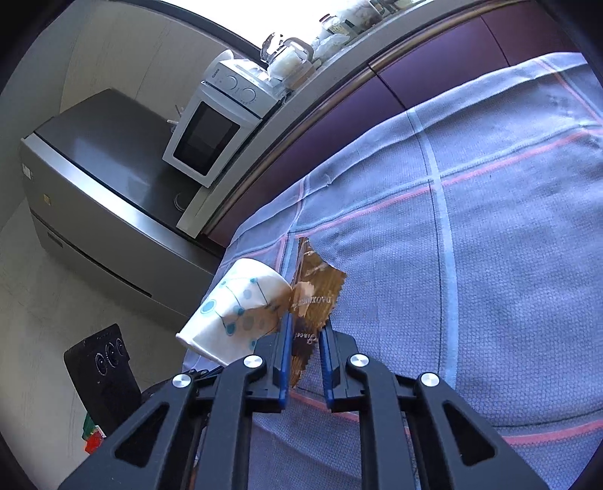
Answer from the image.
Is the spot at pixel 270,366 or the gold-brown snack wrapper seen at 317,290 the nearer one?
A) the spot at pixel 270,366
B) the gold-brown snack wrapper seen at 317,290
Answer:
A
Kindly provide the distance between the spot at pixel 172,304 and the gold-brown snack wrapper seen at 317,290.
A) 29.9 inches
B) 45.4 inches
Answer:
B
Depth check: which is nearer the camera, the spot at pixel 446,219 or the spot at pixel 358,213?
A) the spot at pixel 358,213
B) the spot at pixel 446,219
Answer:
B
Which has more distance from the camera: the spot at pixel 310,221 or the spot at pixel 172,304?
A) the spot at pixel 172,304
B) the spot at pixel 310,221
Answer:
A
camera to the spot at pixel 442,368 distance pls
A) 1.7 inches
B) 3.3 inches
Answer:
B
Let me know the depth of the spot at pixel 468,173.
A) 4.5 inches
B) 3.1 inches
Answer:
A
